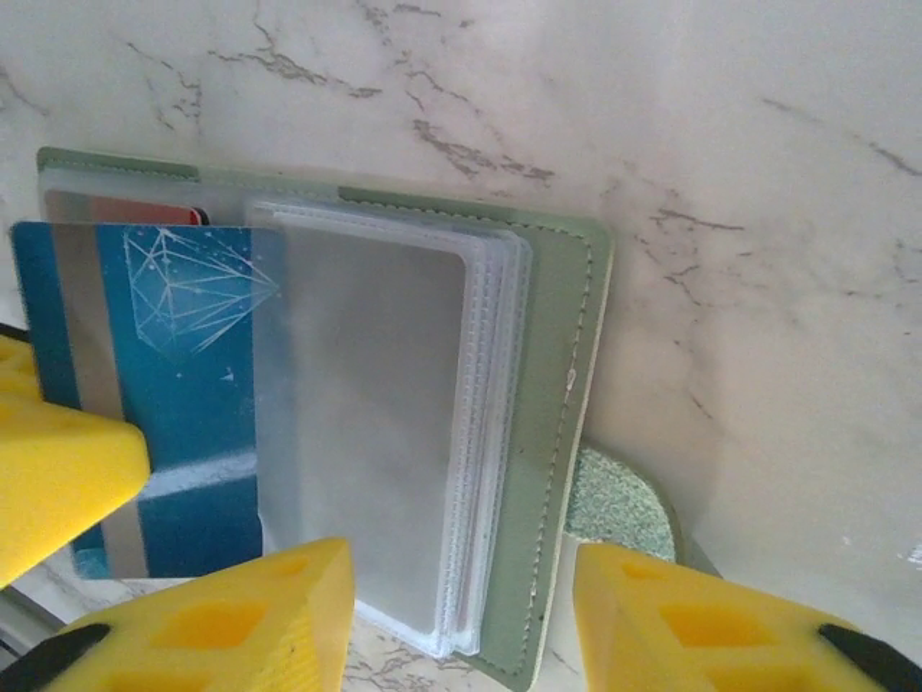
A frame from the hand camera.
Question: The grey-green card holder at pixel (565, 433) is fixed in place; which horizontal direction should the teal-blue card at pixel (159, 375) be shifted to reach it?
Answer: Right.

Question: As seen in this image, should the gripper go down or up to get clear of the teal-blue card at pixel (159, 375)?
Answer: Down.

